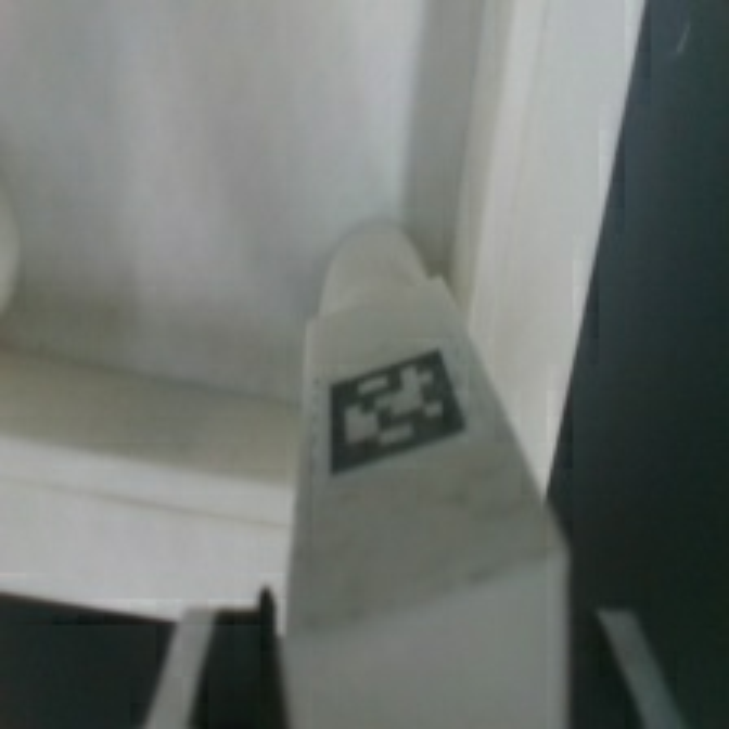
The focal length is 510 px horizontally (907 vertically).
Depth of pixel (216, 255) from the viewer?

141 mm

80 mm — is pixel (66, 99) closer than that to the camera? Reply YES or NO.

NO

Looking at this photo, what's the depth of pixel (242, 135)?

134 mm

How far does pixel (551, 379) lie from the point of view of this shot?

127 mm

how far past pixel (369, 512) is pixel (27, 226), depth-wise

67 mm

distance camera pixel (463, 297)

128 mm

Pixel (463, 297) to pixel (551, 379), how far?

24 mm

